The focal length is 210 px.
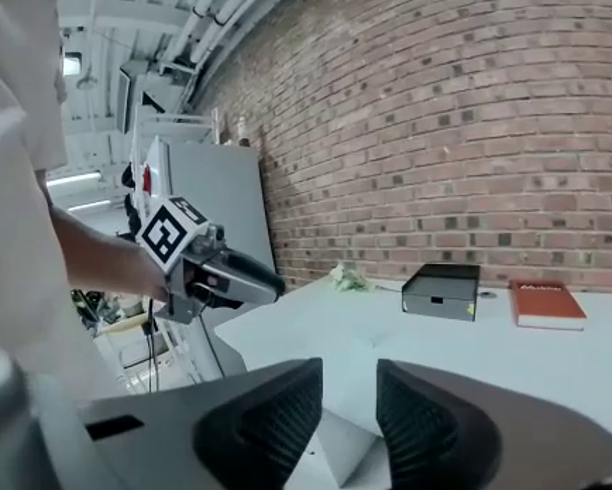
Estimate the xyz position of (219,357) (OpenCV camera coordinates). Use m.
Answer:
(-0.481, 0.584, 1.044)

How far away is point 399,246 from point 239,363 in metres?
1.067

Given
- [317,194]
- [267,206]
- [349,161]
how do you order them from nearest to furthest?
1. [349,161]
2. [317,194]
3. [267,206]

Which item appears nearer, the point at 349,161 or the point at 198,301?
the point at 198,301

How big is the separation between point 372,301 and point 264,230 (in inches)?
32.47

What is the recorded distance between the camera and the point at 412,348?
1.274 feet

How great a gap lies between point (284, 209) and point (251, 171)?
0.952ft

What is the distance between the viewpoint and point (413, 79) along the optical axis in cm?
60.2

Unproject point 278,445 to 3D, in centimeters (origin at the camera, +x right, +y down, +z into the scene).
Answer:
(-1.5, 7.7, 6.4)

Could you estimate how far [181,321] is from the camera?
0.284 meters

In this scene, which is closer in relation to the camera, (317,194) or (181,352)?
(317,194)

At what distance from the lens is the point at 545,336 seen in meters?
0.251

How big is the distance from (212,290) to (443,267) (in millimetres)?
687

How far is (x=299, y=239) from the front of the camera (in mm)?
1212

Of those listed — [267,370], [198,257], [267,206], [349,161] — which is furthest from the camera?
[267,206]

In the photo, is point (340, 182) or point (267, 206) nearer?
point (340, 182)

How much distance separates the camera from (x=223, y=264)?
0.917ft

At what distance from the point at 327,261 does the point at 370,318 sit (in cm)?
54.1

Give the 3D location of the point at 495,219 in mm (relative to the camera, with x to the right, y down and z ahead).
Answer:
(590, -92, 505)

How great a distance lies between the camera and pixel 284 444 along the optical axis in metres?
0.067

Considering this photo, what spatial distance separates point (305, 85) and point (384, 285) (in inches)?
41.30

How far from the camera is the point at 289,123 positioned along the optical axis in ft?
3.612

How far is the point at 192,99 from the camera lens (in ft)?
6.813
